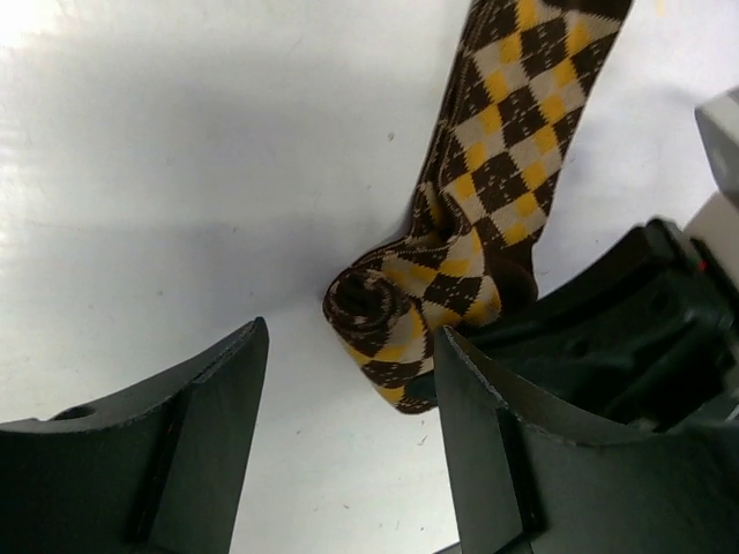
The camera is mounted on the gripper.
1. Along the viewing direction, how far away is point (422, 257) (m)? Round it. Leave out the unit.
0.20
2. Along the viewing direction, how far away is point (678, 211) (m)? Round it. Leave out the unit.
0.33
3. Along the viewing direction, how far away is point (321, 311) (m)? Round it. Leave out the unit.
0.20
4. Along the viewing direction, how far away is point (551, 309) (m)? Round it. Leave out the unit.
0.19
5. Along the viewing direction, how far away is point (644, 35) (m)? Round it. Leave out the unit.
0.25
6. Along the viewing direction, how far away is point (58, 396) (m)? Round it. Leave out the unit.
0.16
